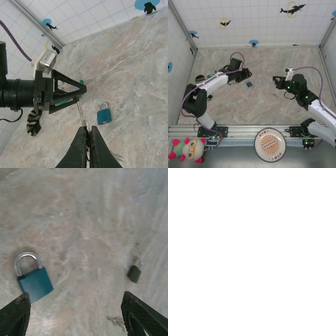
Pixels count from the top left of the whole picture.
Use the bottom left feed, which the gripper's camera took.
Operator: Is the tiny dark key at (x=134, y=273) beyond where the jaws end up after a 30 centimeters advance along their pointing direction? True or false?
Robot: False
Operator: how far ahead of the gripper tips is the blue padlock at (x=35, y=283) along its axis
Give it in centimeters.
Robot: 6.3 centimeters
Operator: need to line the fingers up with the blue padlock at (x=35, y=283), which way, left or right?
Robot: Left
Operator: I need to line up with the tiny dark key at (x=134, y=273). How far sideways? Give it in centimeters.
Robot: 12.5 centimeters right
